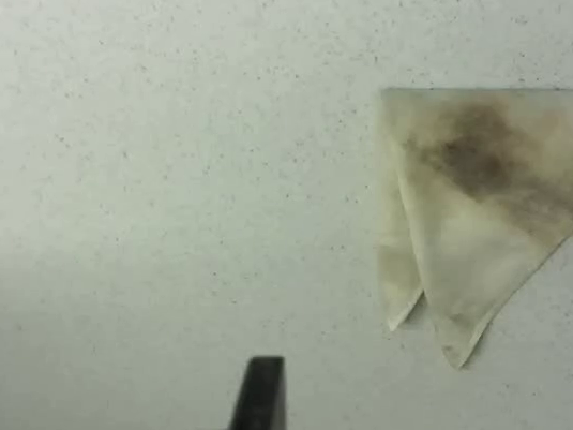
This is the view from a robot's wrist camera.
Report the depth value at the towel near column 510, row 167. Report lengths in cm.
Approx. 48.6 cm.
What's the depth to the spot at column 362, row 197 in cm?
Approx. 55.0 cm.
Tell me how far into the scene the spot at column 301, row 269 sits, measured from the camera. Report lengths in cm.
Approx. 59.1 cm.
